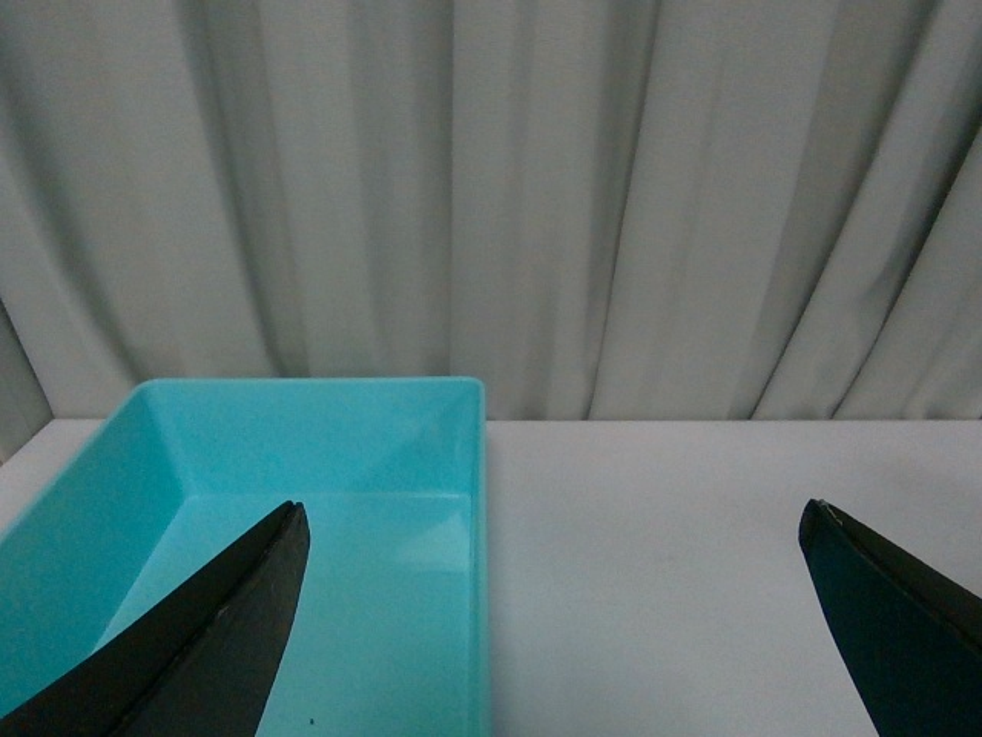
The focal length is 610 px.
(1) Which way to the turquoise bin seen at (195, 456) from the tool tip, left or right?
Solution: Left for the turquoise bin seen at (195, 456).
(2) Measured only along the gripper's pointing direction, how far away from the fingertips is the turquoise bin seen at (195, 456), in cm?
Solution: Roughly 28.7 cm.
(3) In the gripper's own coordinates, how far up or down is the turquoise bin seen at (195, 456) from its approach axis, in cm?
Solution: It's 20.9 cm down.
